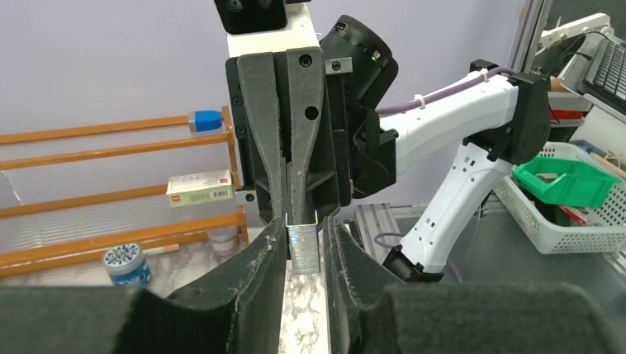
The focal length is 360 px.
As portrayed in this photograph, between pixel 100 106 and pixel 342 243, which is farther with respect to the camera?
pixel 100 106

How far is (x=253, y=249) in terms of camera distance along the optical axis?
0.106m

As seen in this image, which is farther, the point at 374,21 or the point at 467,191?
the point at 374,21

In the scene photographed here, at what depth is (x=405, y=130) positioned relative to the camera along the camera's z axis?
35.8cm

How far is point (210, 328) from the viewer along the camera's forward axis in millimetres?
47

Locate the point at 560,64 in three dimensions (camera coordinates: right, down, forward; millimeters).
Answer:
(458, -208, 642)

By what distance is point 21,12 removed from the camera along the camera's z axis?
59.1 cm

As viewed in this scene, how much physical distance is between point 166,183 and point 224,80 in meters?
0.240

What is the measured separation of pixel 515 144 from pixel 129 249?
25.36 inches

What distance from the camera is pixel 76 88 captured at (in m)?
0.663

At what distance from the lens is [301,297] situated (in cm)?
66.5

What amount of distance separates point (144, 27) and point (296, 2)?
505mm

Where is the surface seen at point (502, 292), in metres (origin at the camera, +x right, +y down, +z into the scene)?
(0.018, 0.011, 0.034)

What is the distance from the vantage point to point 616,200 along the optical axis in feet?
2.578

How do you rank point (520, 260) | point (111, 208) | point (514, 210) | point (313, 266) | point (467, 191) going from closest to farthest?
point (313, 266) < point (467, 191) < point (111, 208) < point (520, 260) < point (514, 210)

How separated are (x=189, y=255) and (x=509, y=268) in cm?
65.7

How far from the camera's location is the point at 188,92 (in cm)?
68.8

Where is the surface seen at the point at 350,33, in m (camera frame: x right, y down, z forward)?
(0.030, -0.115, 0.286)

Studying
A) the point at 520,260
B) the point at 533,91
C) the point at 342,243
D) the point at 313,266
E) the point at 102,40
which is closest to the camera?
the point at 342,243

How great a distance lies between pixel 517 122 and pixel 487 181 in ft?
0.292

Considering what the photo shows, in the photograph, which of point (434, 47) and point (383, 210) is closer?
point (434, 47)

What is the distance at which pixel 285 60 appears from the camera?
211mm

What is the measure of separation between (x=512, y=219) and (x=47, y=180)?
1.002 m
